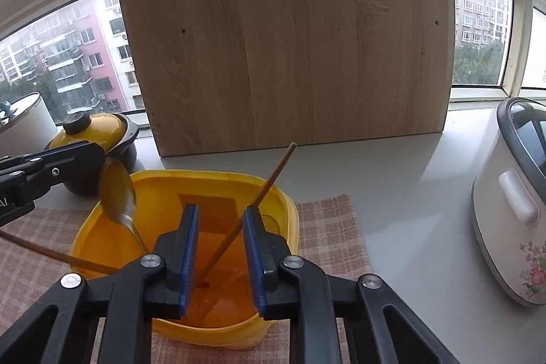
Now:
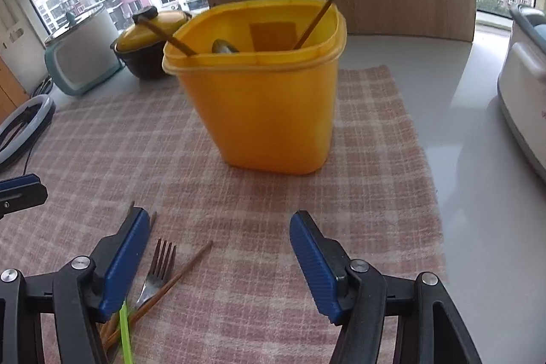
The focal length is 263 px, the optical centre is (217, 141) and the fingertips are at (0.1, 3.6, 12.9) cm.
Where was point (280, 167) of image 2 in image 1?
[217, 343]
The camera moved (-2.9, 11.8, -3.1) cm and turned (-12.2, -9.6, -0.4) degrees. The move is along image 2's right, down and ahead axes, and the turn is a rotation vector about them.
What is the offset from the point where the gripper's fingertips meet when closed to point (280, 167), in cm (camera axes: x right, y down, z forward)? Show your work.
In image 1: (217, 343)
Lens distortion: too large to triangulate
Estimated depth ≈ 24.9 cm
Right of the camera = (x - centre x) * depth / focal length = (280 - 217) * 24.9 / 263 = 6.0 cm
Down from the camera = (y - centre y) * depth / focal length = (167 - 141) * 24.9 / 263 = 2.5 cm
Offset = (right, down, depth) - fingertips = (6.0, 2.5, 24.9) - (0.1, 3.6, 12.9) = (5.9, -1.1, 12.0) cm
Is that point where the fingertips would close? no
